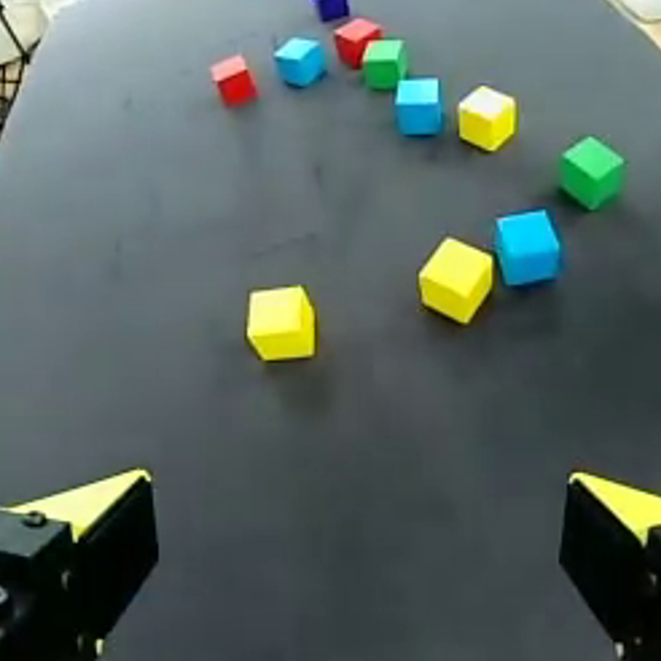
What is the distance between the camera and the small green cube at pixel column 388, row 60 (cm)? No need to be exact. 44 cm
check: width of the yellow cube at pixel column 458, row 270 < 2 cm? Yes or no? no
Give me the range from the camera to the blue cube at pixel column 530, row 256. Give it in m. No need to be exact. 0.31 m
